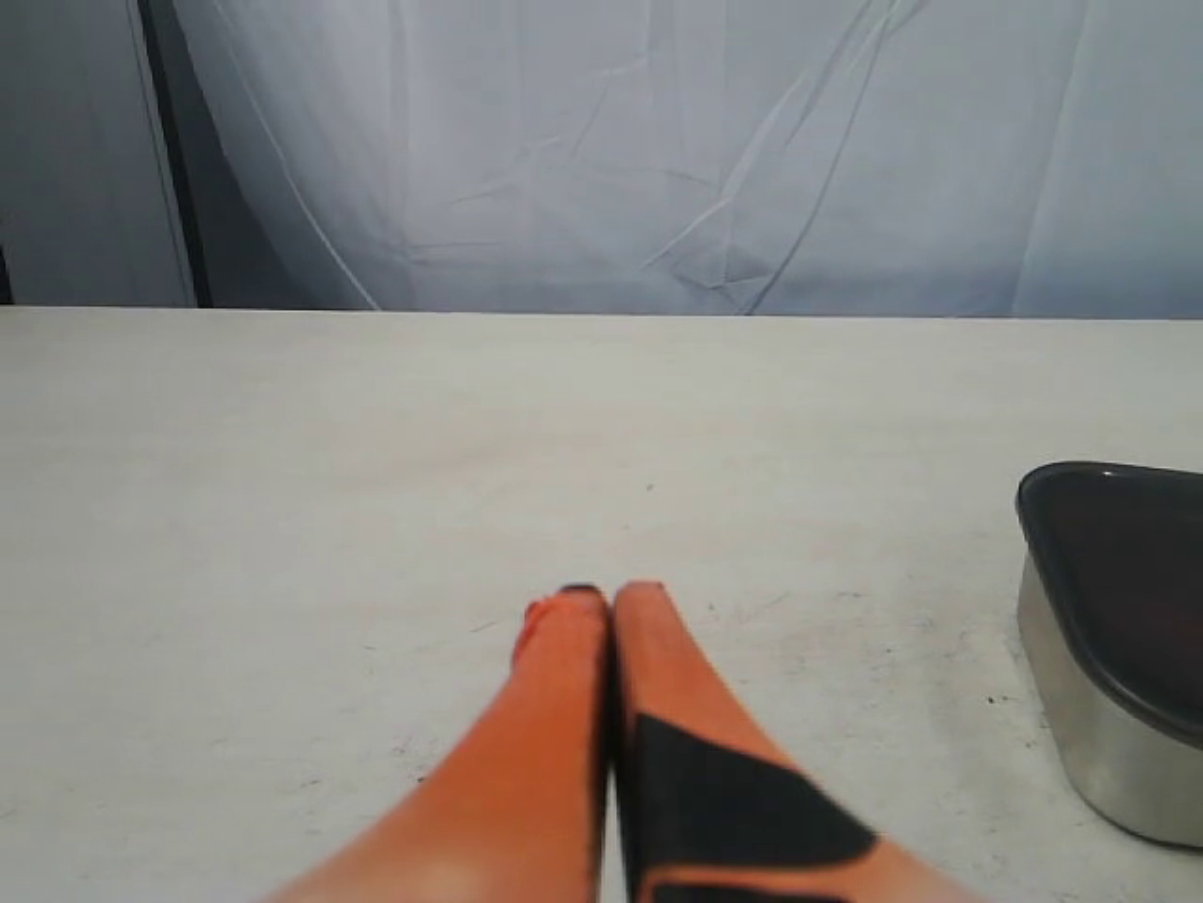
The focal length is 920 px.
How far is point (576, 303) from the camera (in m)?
0.766
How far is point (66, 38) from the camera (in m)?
0.710
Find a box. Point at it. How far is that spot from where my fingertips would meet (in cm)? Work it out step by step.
Where the fingertips would meet: pixel (611, 656), depth ≈ 12.0 cm
Box: pixel (1119, 753), depth ≈ 31.4 cm
Forward = object depth − fingertip depth = 31.4 − 12.0 = 19.4 cm
Right of the fingertips ≈ 17.4 cm
Down from the fingertips ≈ 8.4 cm
Total distance = √(forward² + right² + down²) = √(19.4² + 17.4² + 8.4²) = 27.4 cm
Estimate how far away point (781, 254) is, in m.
0.757
